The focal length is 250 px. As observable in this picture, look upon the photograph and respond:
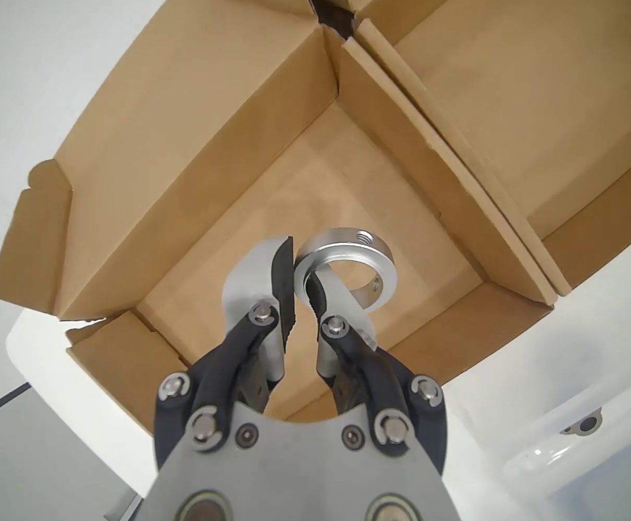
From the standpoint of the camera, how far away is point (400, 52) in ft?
0.63

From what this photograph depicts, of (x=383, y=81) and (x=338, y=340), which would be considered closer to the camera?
(x=338, y=340)

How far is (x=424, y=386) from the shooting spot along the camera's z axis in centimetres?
7.5

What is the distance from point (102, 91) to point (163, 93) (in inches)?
5.97

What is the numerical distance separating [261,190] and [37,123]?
379mm

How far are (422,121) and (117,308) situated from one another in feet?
1.00

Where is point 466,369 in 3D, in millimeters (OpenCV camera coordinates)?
(105, 76, 176)

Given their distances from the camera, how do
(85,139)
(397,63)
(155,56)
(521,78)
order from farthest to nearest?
(85,139), (155,56), (521,78), (397,63)

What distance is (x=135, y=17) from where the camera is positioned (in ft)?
0.88

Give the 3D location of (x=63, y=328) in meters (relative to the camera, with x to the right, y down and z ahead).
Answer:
(-0.312, 0.084, 0.276)

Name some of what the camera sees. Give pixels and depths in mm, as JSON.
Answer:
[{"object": "silver collar", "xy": [381, 254], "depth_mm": 108}]

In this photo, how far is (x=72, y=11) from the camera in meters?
0.26

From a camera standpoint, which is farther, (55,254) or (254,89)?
(55,254)

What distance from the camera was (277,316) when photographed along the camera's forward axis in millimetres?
80

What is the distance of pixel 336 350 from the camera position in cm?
8.1

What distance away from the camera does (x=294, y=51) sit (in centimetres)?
14.4

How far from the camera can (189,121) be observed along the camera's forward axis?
0.17 meters

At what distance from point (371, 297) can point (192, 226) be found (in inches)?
6.67
